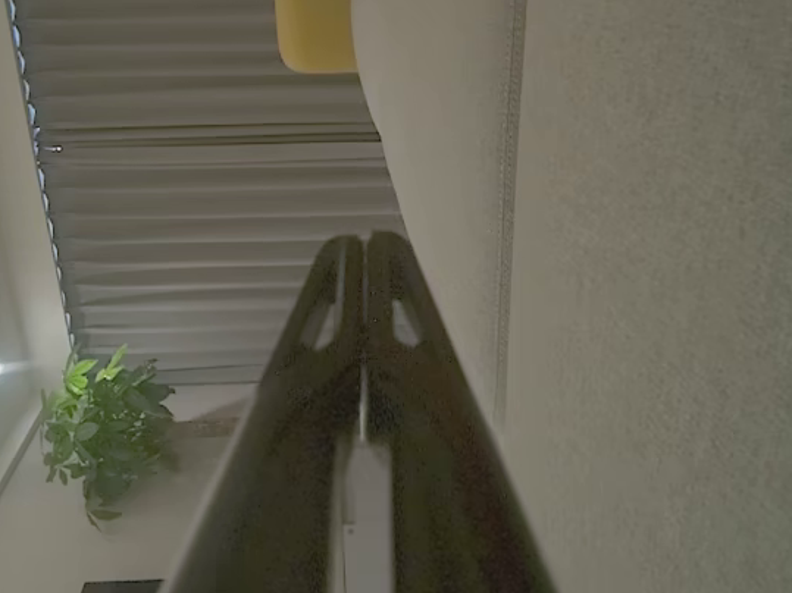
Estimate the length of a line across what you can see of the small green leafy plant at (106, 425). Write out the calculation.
True size: about 76.6 cm
Opposite edges: (47, 479), (156, 380)
Size in pixels = sqrt((156 - 47)^2 + (479 - 380)^2) = 147 px
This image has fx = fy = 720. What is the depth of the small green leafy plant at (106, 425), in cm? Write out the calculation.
Depth = focal length * true size / size in pixels = 720 * 76.6 / 147 = 375.2 cm
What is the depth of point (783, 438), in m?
0.181
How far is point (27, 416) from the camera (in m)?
4.356
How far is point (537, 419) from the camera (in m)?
0.388
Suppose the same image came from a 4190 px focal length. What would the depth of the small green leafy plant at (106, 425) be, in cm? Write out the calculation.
Depth = focal length * true size / size in pixels = 4190 * 76.6 / 147 = 2183.4 cm
